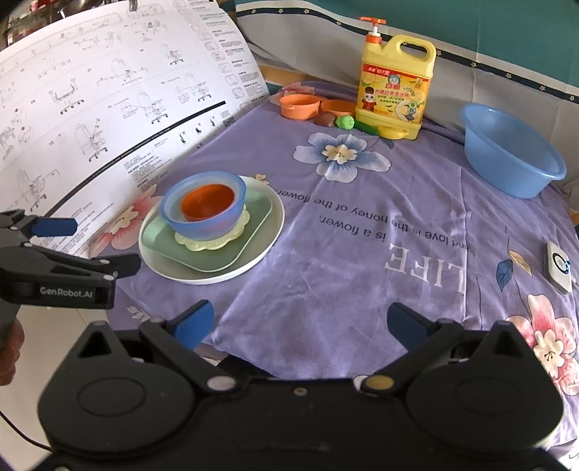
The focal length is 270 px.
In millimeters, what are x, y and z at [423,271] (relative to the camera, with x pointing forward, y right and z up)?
(295, 148, -39)

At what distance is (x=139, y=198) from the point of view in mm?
396

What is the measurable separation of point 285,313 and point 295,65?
0.662 m

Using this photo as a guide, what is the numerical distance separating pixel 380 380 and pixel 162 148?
0.545 metres

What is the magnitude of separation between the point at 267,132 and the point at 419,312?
1.457 ft

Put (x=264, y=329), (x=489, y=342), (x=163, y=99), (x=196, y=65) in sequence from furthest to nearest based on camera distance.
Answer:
(x=196, y=65)
(x=163, y=99)
(x=264, y=329)
(x=489, y=342)

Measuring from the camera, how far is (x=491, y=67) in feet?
1.338

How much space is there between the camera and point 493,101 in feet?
1.560

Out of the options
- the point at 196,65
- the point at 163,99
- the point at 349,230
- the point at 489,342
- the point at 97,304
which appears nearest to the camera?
the point at 489,342

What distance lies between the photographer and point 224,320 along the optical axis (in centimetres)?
24.5

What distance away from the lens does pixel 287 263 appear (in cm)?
29.8

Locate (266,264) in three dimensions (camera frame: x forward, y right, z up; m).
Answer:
(0.294, -0.037, -0.028)

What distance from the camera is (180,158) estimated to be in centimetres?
49.2

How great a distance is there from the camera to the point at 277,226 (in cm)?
30.8

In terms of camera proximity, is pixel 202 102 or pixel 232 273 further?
pixel 202 102

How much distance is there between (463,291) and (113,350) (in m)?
0.328

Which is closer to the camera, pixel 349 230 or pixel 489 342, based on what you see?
pixel 489 342

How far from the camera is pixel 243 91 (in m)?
0.649

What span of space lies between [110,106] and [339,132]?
0.476m

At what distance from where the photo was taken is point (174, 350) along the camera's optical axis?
6.8 centimetres

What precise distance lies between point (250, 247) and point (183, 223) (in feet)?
0.256

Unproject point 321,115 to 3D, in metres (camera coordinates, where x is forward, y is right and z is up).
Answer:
(0.543, 0.047, 0.270)

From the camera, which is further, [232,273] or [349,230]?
[349,230]
